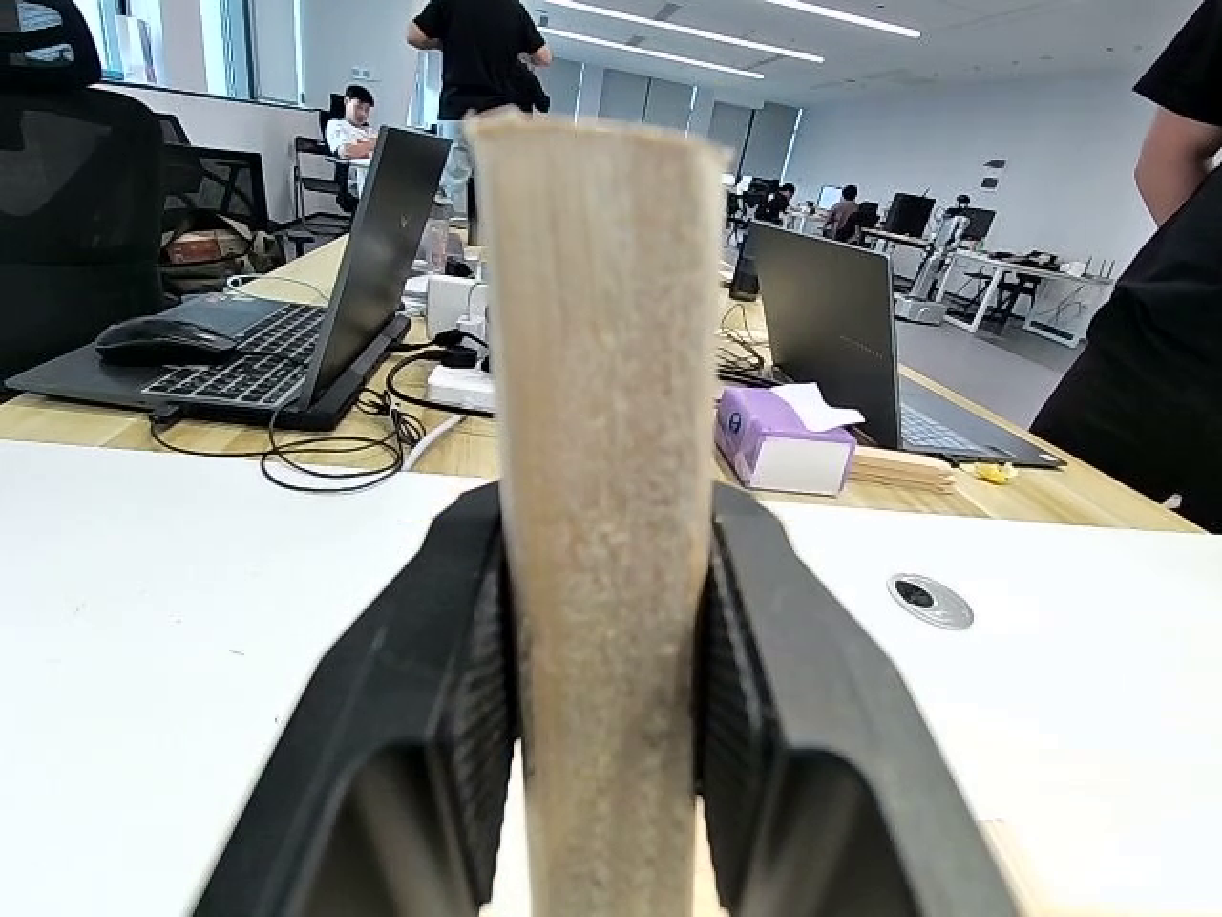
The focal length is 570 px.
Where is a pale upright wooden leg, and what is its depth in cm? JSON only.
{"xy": [581, 287], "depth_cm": 6.0}
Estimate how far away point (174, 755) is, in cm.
25.4
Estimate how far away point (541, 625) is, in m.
0.067
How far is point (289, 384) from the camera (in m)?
0.570
